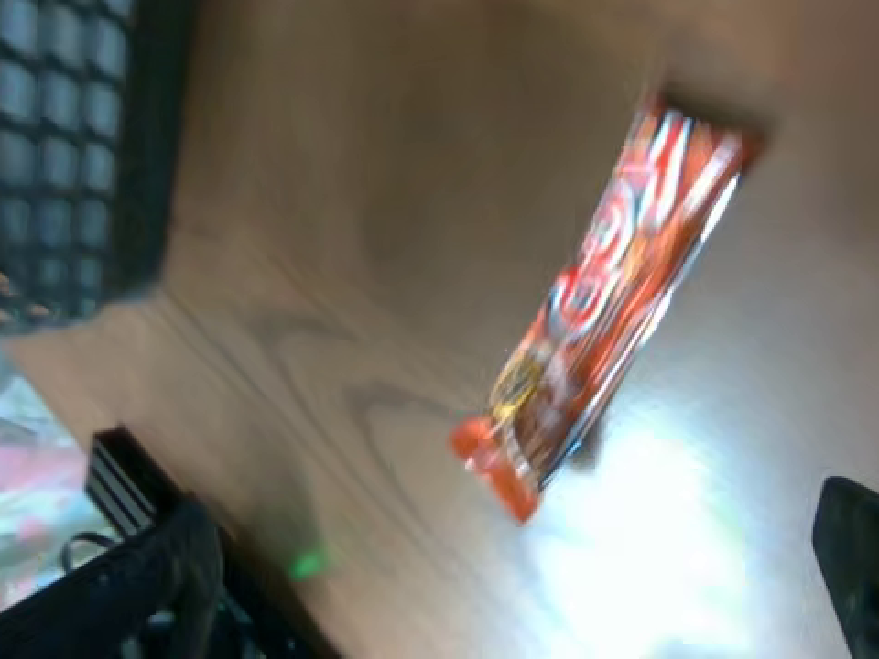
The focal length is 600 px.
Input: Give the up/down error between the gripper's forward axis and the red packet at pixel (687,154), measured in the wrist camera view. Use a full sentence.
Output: To line the gripper up with the red packet at pixel (687,154) in its own frame, it must move 40 millimetres up.
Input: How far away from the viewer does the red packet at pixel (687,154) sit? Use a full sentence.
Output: The distance from the camera to the red packet at pixel (687,154) is 204 millimetres.
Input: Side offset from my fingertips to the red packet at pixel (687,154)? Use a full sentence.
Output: Compared with the fingertips, the red packet at pixel (687,154) sits off to the side by 63 millimetres right.
